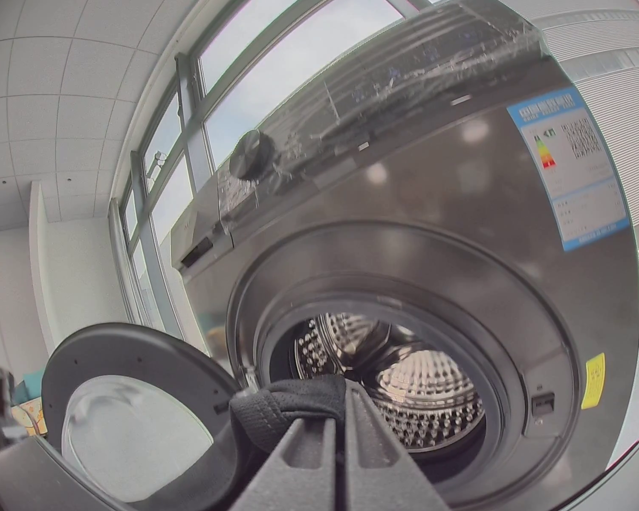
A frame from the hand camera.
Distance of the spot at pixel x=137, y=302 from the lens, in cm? about 272.0 centimetres
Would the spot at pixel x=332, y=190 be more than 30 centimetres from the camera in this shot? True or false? false
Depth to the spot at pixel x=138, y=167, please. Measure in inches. about 92.6 inches
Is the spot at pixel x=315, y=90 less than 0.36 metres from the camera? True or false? true
